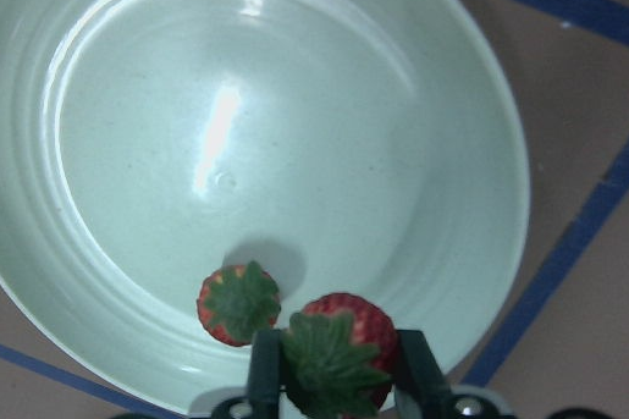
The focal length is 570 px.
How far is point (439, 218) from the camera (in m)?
0.194
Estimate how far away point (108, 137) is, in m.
0.207
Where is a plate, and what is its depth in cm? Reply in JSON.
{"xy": [174, 106], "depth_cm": 19.7}
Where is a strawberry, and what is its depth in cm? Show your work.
Location: (238, 293)
Edges: (205, 326), (270, 279)
Size in pixels = √((270 − 205)² + (326 − 279)²) = 80 px
Actual size ≈ 2.9 cm
Distance from the camera = focal length × actual size ÷ size in pixels = 570 × 2.9 ÷ 80 = 20.7 cm
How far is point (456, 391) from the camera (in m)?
0.119
